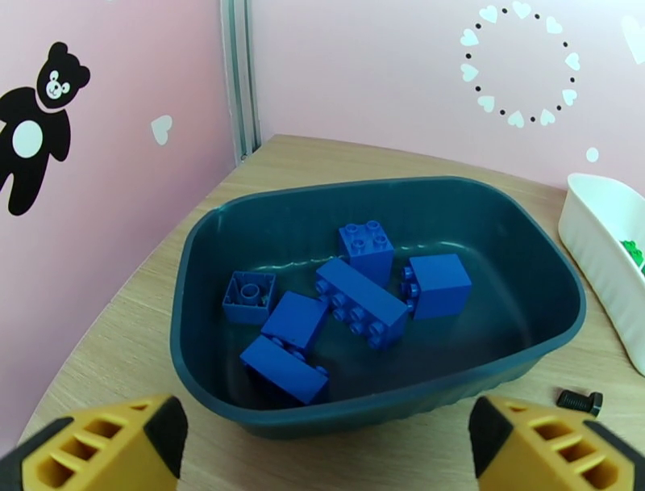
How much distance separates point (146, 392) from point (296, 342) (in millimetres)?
110

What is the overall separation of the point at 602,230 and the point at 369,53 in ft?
1.10

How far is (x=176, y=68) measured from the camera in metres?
0.32

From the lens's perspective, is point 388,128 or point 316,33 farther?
point 388,128

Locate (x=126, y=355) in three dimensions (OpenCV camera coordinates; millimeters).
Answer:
(-146, 75, 207)

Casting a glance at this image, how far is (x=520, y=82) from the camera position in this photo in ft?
1.07

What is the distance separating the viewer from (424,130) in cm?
41.5

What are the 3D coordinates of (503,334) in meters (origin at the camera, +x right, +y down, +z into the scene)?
(0.130, 0.059, 0.216)

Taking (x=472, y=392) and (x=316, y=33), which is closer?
(x=472, y=392)

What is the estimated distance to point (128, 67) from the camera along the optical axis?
0.841ft

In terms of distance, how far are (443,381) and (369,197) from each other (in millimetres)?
155

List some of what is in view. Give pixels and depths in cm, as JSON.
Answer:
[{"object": "black screw", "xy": [581, 399], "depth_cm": 15.5}, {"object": "teal tray", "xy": [516, 234], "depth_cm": 23.0}]

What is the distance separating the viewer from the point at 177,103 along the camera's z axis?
34.3cm

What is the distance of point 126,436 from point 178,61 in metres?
0.39

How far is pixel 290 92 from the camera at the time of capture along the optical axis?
439 millimetres

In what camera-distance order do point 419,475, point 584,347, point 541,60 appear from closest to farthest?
point 419,475, point 584,347, point 541,60

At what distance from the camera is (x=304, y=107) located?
45.0cm

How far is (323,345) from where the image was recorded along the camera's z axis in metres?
0.22
